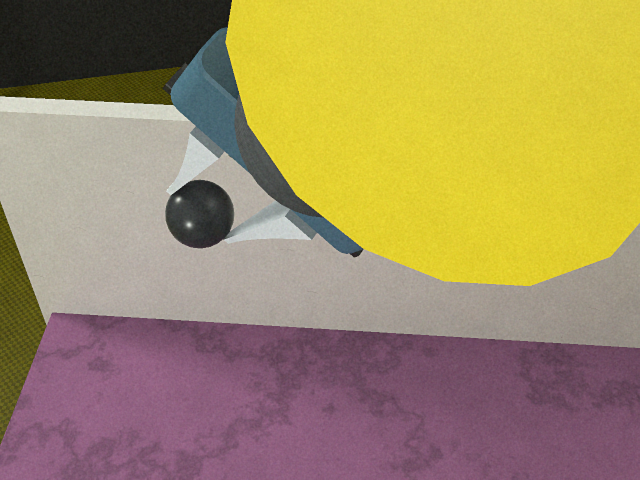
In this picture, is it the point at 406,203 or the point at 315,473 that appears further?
the point at 315,473

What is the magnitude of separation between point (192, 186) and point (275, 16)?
0.903 ft

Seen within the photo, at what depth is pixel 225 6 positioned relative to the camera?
2.385m

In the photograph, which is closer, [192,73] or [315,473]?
[192,73]

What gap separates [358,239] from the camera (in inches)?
8.48

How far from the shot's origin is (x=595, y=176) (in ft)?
0.544

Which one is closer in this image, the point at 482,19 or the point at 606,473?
the point at 482,19

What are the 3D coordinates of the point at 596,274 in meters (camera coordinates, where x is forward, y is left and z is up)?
(0.732, -0.256, -0.032)

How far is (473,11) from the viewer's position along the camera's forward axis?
0.155m

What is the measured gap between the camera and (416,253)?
0.208 m

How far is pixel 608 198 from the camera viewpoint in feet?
0.550

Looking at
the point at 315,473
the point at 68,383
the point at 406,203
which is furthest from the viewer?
the point at 68,383

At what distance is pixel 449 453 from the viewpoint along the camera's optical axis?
2.359 feet

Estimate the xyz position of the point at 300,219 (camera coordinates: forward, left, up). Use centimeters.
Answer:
(36.5, 0.9, 0.9)

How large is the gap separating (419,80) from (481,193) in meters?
0.031

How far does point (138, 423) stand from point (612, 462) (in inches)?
17.09

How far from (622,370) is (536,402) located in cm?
10.0

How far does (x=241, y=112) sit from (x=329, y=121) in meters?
0.111

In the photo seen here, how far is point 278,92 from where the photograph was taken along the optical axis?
0.195 meters

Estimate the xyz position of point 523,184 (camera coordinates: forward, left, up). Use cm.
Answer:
(17.6, -4.5, 1.2)

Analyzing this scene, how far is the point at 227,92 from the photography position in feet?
1.011

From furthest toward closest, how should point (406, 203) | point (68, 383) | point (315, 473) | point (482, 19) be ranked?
1. point (68, 383)
2. point (315, 473)
3. point (406, 203)
4. point (482, 19)
